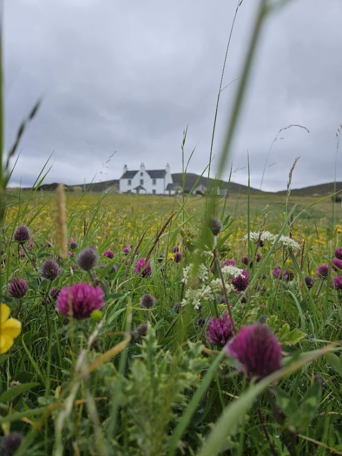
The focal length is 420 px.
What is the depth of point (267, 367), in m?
0.252
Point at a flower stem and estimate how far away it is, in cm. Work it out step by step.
Pixel: (224, 289)
Opposite edges: (214, 248), (234, 333)
Apparent size = sqrt((234 - 214)^2 + (333 - 248)^2) = 87 px
Actual size ≈ 5.7 cm
Depth = focal length * actual size / apparent size = 420 * 5.7 / 87 = 27.5 cm
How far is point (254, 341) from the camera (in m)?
0.253
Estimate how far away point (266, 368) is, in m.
0.252
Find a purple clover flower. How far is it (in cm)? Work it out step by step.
Pixel: (256, 350)
Opposite edges: (241, 328), (272, 372)
Apparent size = sqrt((272 - 241)^2 + (372 - 328)^2) = 54 px
Actual size ≈ 3.2 cm
Depth = focal length * actual size / apparent size = 420 * 3.2 / 54 = 24.9 cm
